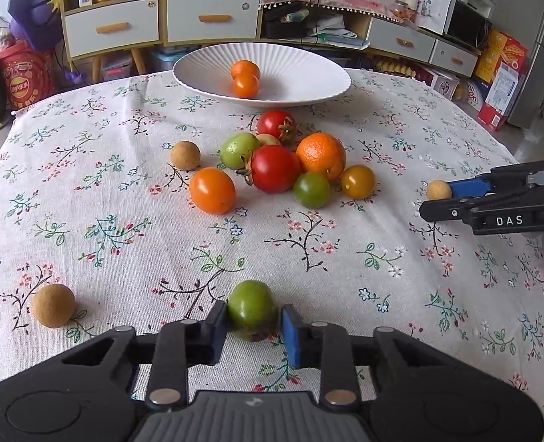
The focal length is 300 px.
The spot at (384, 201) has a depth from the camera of 24.5 cm.
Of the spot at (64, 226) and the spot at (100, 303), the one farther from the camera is the spot at (64, 226).
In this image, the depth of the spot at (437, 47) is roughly 128.8 cm.
